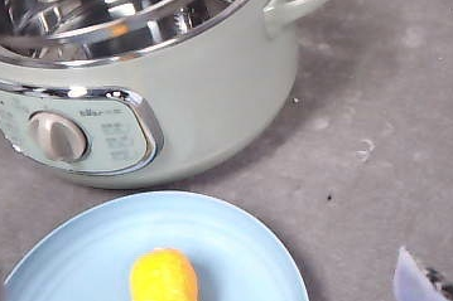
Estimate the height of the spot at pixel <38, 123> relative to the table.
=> 9.6 cm.
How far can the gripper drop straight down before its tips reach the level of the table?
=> 21.4 cm.
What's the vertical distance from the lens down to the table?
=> 33.1 cm.
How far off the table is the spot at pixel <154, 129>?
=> 7.9 cm.
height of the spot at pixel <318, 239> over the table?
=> 0.0 cm.
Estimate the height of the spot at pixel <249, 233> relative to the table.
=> 1.6 cm.
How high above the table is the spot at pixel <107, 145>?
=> 7.6 cm.
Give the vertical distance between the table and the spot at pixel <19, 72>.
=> 12.7 cm.
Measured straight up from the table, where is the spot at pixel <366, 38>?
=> 0.0 cm.
